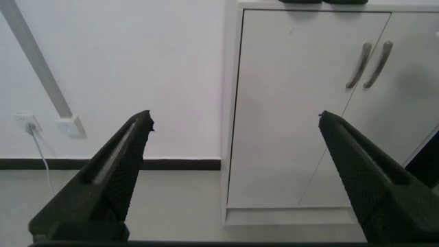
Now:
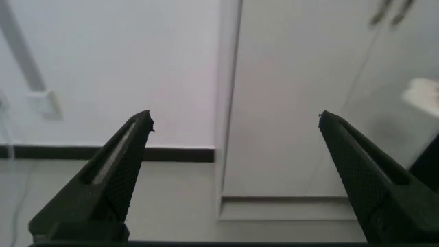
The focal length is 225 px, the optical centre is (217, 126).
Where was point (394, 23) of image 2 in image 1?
[365, 87]
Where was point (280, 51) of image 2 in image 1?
[272, 109]
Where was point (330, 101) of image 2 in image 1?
[316, 140]
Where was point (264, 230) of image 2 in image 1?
[263, 232]
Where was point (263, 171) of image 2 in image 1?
[261, 189]
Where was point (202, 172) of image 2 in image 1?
[209, 180]
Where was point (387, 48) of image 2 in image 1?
[362, 103]
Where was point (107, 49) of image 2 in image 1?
[124, 82]
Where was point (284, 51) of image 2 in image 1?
[275, 109]
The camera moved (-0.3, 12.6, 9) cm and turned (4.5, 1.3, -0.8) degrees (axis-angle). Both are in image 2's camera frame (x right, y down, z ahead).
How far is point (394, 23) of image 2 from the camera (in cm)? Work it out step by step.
Match in image 1: (365, 87)
Lens distortion: small
Without the rotation = (365, 87) rotated by (-4.5, -1.3, 0.8) degrees = (357, 107)
Parallax in y = 107 - 23 = 84 px
Pixels from centre = 107 - 126 = -19 px
Depth = (focal length × move down - pixels from centre × move ahead) / parallax = (225 × 12.6 - (-19) × 9) / 84 = (2835 - (-171)) / 84 = 3006 / 84 = 35.8 cm
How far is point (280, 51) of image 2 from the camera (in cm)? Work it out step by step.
Match in image 1: (272, 109)
Lens distortion: small
Without the rotation = (272, 109) rotated by (-4.5, -1.3, 0.8) degrees = (267, 127)
Parallax in y = 127 - 51 = 76 px
Pixels from centre = 127 - 126 = 1 px
Depth = (focal length × move down - pixels from centre × move ahead) / parallax = (225 × 12.6 - 1 × 9) / 76 = (2835 - 9) / 76 = 2826 / 76 = 37.2 cm
